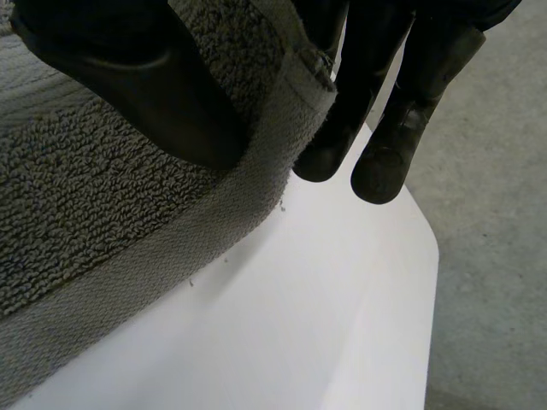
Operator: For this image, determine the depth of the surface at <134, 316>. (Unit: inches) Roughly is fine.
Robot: 6 inches
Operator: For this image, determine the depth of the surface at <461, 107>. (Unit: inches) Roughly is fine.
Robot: 19 inches
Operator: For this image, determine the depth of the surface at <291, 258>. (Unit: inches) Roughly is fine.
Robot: 10 inches
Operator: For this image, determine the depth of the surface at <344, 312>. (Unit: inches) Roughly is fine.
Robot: 11 inches
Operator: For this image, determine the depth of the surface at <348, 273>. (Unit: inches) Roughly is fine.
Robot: 12 inches
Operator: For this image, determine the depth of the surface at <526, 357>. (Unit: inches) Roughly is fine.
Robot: 24 inches
